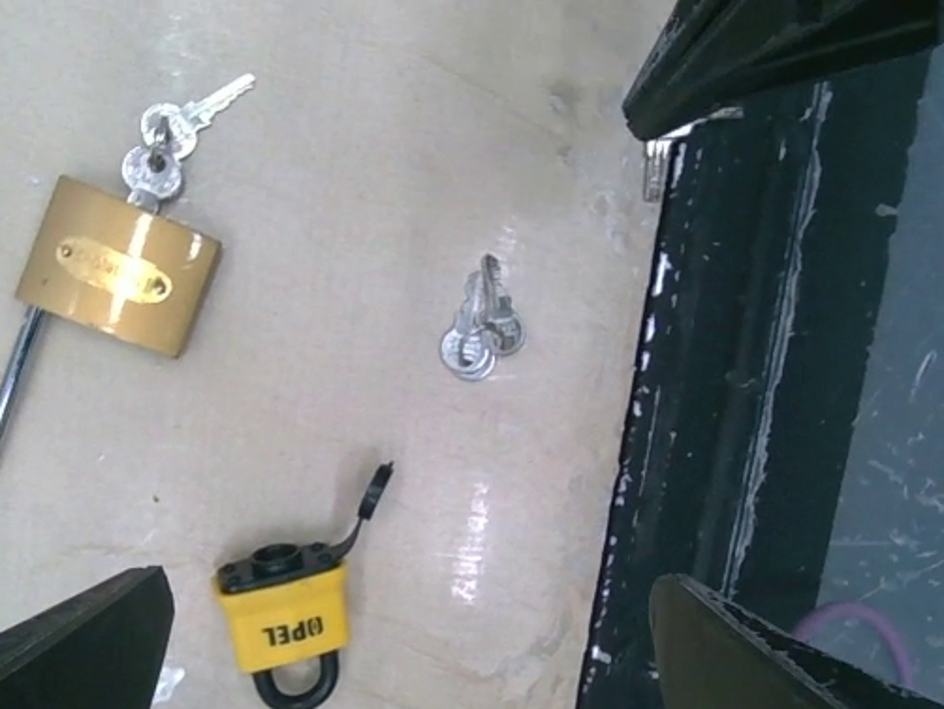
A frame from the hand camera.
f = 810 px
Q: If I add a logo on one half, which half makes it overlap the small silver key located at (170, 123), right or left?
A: left
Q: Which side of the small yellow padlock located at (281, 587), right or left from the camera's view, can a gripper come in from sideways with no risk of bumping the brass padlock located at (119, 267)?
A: right
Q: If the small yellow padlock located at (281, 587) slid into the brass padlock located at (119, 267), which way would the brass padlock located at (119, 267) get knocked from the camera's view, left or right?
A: left
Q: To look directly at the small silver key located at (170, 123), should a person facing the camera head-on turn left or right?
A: right
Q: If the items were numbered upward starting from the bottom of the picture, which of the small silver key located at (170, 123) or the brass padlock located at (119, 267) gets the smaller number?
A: the brass padlock
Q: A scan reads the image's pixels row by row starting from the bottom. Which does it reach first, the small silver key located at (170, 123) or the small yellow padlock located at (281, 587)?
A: the small yellow padlock
